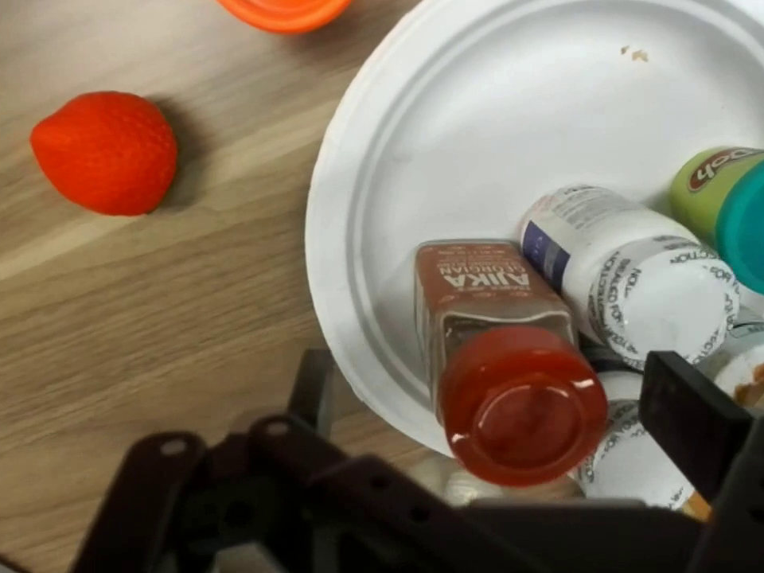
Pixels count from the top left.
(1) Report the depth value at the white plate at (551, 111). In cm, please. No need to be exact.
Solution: The distance from the camera to the white plate at (551, 111) is 23 centimeters.
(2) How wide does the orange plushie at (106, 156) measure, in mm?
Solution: Width-wise, the orange plushie at (106, 156) comes in at 44 millimeters.
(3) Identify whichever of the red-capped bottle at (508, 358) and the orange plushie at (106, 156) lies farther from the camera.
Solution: Of the red-capped bottle at (508, 358) and the orange plushie at (106, 156), the one farther from the camera is the orange plushie.
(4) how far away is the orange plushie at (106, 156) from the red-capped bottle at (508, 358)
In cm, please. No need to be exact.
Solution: A string stretched from the red-capped bottle at (508, 358) to the orange plushie at (106, 156) would measure 14 centimeters.
